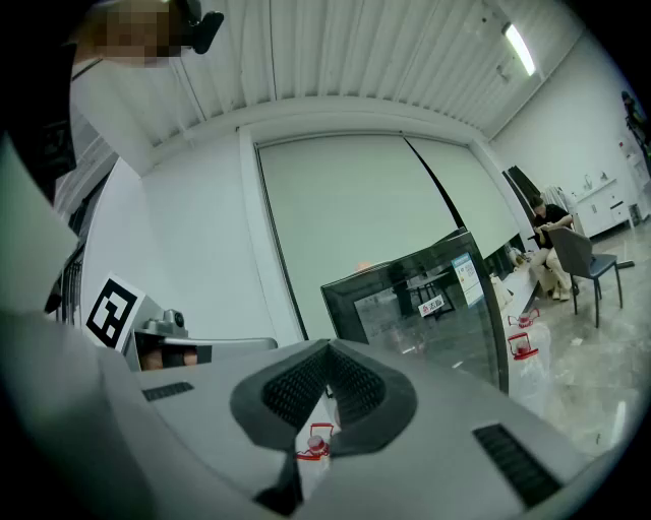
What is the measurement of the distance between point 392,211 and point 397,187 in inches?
13.11

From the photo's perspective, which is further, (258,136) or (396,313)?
(258,136)

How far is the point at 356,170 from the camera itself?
1360 mm

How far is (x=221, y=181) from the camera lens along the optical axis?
974 mm

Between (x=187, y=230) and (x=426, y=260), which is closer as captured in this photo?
(x=426, y=260)

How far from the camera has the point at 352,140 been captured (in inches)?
58.89

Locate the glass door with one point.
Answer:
[428, 304]

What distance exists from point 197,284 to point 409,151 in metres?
2.533

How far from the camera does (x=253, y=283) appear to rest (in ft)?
2.629

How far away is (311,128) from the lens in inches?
54.39

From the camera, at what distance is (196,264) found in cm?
78.1

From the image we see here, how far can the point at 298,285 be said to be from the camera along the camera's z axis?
3.223 ft

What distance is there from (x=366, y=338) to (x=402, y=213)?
4.387 ft

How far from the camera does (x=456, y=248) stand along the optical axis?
293mm

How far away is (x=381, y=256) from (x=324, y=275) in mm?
471

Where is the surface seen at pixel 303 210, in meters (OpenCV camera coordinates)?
(-0.192, -0.396, 1.154)

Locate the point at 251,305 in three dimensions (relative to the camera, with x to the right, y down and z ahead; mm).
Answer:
(-419, 240, 773)

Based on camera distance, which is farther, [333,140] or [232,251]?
[333,140]
